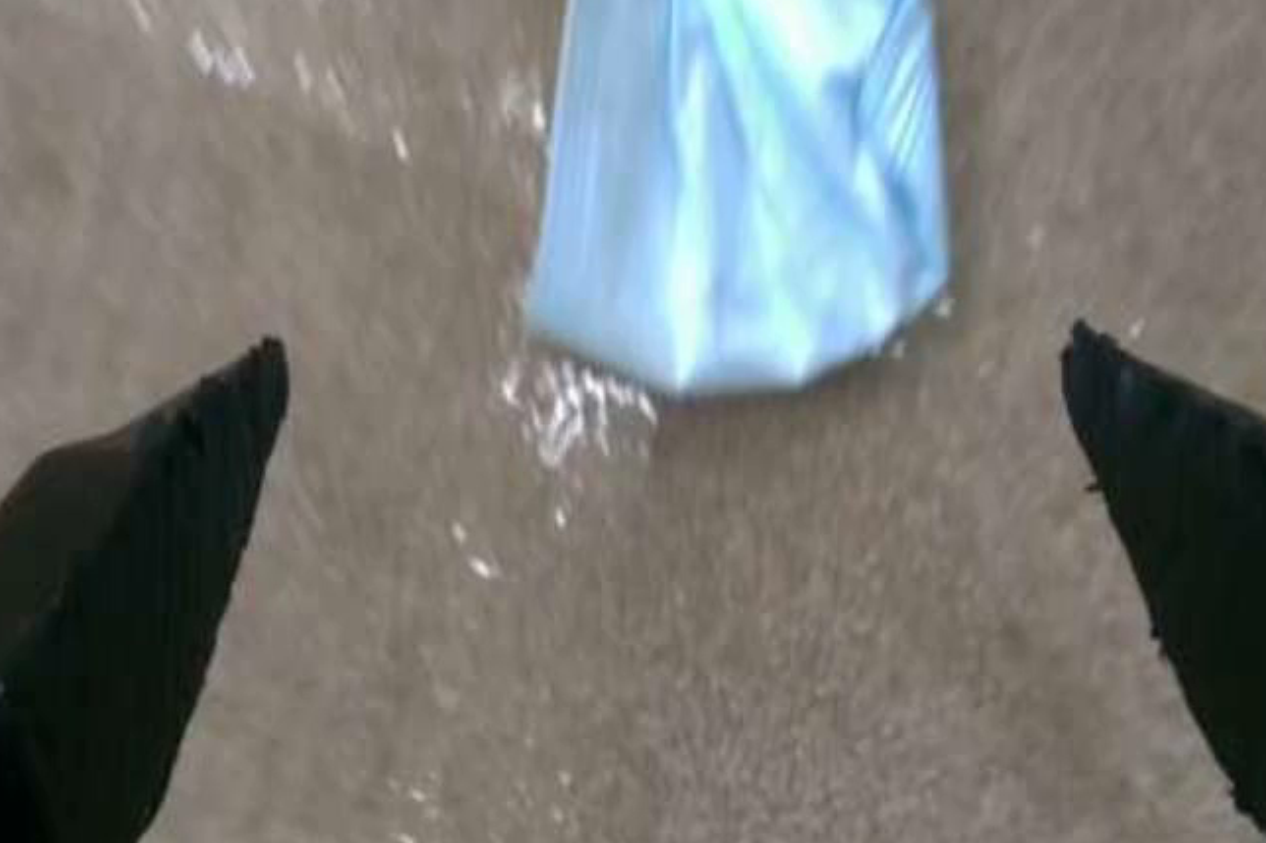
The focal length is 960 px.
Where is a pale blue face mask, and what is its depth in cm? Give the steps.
Pixel: (742, 213)
Endpoints: (557, 99), (935, 73)
Size in the image = sqrt((935 - 557)**2 + (99 - 73)**2) = 379 px
Actual size ~ 8.5 cm
Distance from the camera = focal length * actual size / size in the image = 960 * 8.5 / 379 = 21.5 cm
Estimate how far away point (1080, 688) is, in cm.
21.0
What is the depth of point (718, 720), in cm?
20.9
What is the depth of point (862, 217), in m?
0.217
